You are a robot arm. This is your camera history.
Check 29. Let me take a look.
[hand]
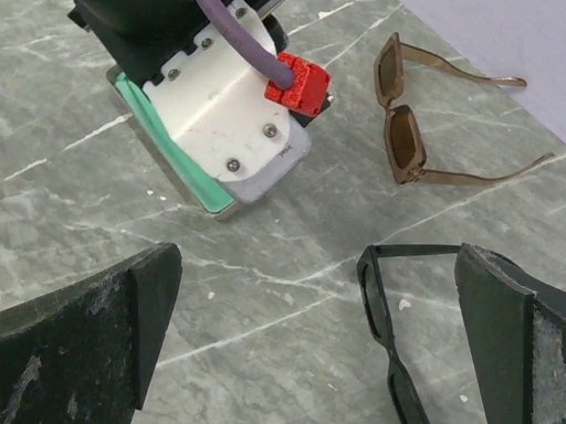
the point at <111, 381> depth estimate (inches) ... 4
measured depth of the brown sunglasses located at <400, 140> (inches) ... 16
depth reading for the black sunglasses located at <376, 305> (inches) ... 14
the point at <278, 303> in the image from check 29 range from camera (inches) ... 14
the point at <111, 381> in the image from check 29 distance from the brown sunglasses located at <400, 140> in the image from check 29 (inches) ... 13
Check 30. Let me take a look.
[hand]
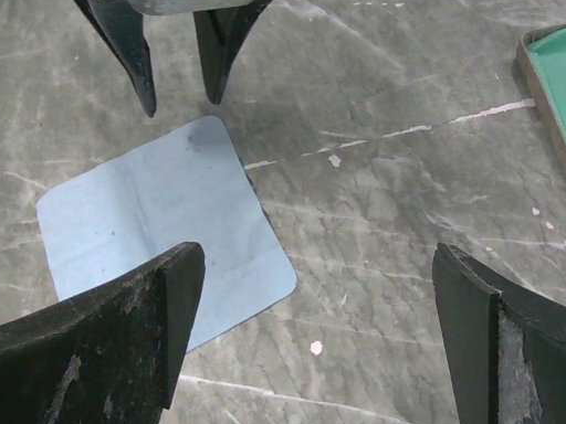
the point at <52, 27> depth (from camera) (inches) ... 15
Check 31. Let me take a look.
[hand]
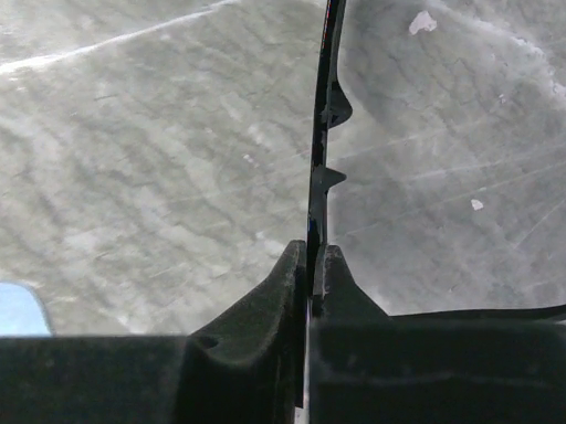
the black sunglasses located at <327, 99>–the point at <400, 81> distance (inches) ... 1
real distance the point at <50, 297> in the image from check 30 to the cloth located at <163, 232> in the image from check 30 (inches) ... 3
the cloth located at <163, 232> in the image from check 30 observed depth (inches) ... 12
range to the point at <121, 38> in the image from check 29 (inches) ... 9
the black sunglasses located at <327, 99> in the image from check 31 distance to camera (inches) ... 7
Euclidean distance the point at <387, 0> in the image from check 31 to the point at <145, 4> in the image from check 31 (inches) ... 3
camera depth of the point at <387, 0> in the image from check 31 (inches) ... 6
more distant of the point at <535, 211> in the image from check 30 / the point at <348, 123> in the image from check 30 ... point at <348, 123> in the image from check 30
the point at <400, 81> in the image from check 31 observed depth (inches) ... 7
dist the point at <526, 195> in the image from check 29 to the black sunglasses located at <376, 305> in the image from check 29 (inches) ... 7
